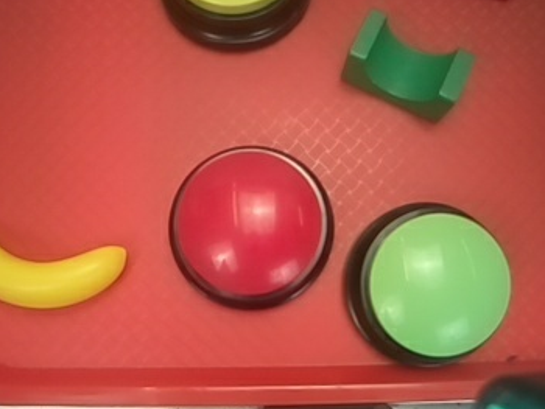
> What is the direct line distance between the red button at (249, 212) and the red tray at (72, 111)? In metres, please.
approximately 0.124 m
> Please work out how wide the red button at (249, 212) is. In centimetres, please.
approximately 7.8 cm
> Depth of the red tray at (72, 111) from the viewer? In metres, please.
approximately 0.281 m
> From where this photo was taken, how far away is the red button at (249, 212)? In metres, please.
approximately 0.245 m
